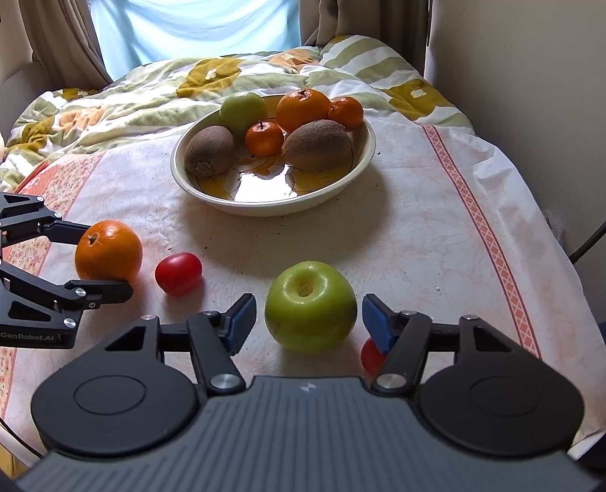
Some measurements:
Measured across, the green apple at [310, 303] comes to 44 mm.
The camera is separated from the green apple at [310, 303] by 121 mm.
